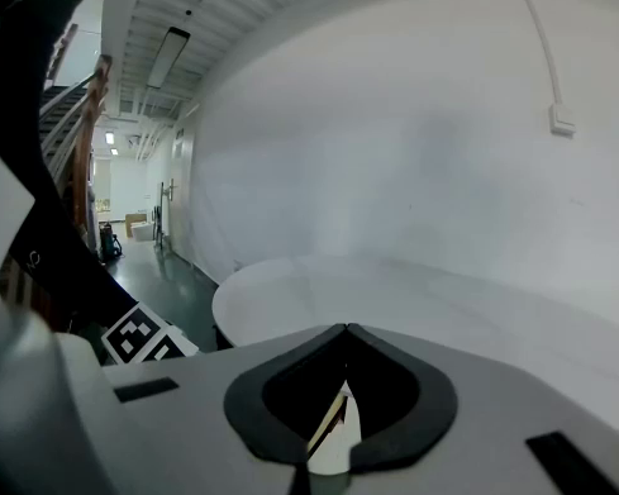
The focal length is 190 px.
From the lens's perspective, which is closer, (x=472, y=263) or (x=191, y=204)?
(x=472, y=263)

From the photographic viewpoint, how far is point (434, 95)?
461 millimetres

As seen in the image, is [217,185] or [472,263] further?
[217,185]

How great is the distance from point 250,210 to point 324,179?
0.641 meters

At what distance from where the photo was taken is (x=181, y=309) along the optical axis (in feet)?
5.731

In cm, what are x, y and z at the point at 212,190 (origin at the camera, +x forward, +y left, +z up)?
(167.3, 89.8, 49.8)

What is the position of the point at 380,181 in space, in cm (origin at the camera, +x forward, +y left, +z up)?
(66.5, -26.3, 25.1)

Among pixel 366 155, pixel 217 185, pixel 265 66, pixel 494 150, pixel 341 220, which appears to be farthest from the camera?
pixel 217 185

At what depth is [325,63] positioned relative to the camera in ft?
2.389

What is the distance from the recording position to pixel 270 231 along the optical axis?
1152 mm

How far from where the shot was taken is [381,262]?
0.675m

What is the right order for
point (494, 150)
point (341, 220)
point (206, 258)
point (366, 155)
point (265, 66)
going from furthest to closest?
point (206, 258) → point (265, 66) → point (341, 220) → point (366, 155) → point (494, 150)

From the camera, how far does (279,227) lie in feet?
3.585

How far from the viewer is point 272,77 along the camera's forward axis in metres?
0.991

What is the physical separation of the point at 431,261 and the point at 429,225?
0.421 ft

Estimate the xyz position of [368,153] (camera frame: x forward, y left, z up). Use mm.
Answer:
(675, -223, 370)

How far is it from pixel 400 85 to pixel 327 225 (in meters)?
0.666

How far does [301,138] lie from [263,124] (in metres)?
0.381

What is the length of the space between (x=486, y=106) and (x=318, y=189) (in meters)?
0.749

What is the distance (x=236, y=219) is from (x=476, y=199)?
144.3 cm

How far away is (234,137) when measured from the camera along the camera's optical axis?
133.1 cm

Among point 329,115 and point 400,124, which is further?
point 329,115

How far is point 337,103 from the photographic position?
0.727 m
